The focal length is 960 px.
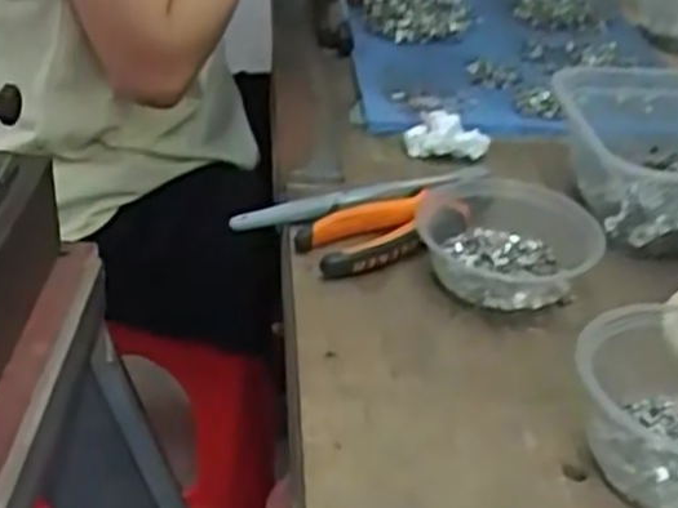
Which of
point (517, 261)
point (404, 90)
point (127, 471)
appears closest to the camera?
point (517, 261)

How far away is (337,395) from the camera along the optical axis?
52.2 centimetres

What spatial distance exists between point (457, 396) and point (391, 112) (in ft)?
1.103

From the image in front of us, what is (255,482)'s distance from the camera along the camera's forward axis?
3.630 feet

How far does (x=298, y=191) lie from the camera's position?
67.9cm

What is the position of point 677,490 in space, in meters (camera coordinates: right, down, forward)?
(0.164, 0.115, 0.469)

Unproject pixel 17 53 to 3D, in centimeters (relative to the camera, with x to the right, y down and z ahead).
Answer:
(-27.3, -17.1, 80.6)

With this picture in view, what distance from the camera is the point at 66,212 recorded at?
34.60 inches

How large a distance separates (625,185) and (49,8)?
1.485 ft

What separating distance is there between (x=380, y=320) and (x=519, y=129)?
287 millimetres

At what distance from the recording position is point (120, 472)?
28.78 inches

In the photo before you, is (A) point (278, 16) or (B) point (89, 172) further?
(A) point (278, 16)

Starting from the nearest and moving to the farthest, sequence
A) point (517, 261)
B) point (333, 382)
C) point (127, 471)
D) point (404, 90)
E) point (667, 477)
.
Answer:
point (667, 477) → point (333, 382) → point (517, 261) → point (127, 471) → point (404, 90)

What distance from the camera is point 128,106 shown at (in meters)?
0.828

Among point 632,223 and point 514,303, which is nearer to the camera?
point 514,303

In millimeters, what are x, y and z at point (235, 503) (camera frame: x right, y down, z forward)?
(-121, 293, 1120)

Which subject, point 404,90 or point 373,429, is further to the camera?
point 404,90

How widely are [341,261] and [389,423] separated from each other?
132 millimetres

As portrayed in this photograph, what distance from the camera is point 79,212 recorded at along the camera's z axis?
0.885 metres

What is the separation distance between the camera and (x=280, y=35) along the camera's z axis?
1044 mm

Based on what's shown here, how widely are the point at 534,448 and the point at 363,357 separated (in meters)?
0.108

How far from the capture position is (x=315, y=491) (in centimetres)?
46.8

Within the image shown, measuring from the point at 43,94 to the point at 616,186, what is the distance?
48.7 centimetres
